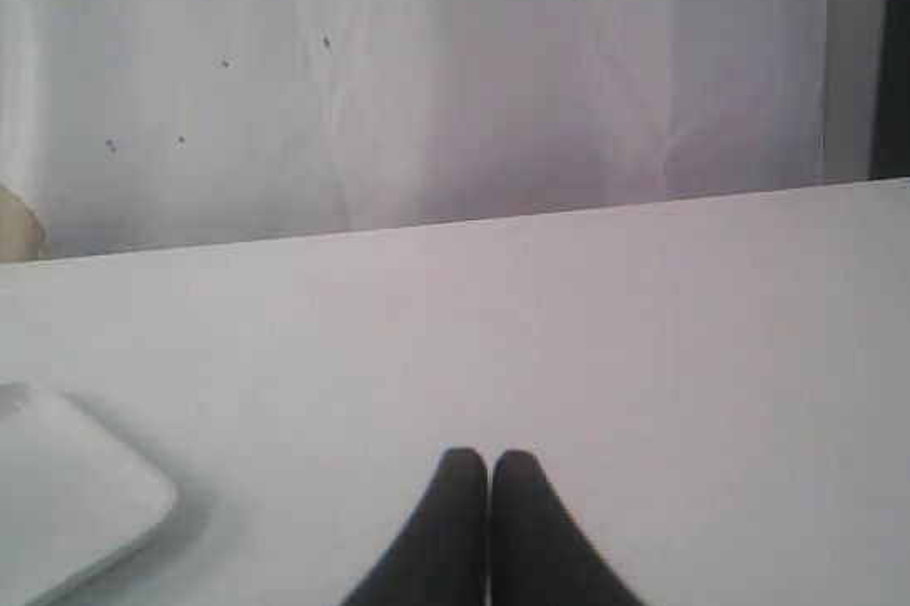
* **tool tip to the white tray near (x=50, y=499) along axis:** 293 mm.
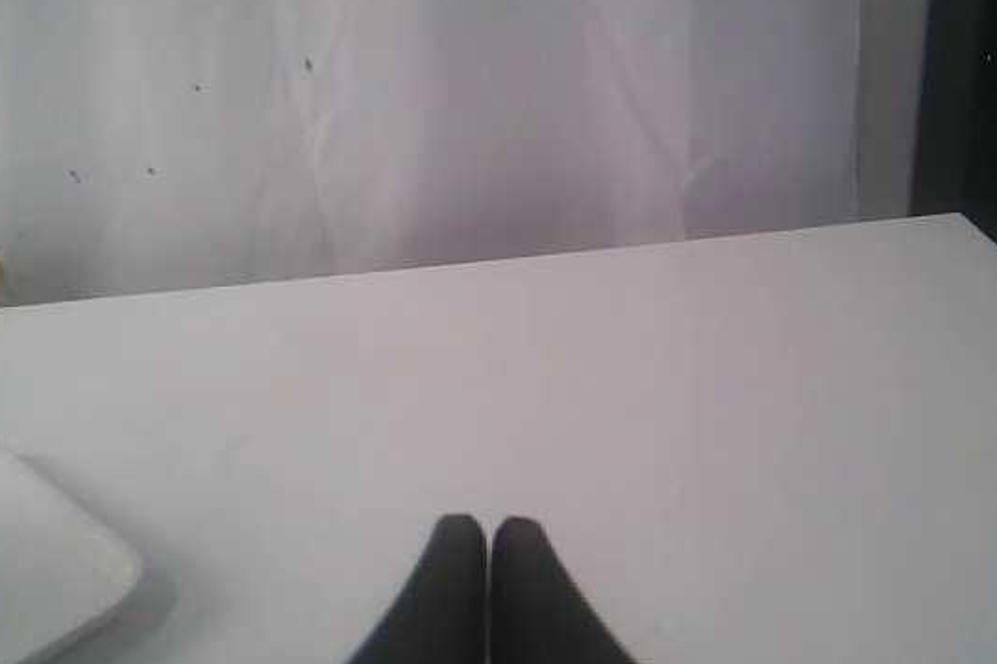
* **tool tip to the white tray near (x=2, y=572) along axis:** 294 mm.
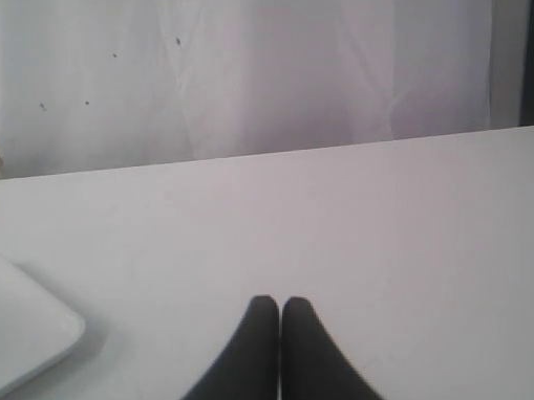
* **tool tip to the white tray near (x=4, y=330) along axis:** 292 mm.
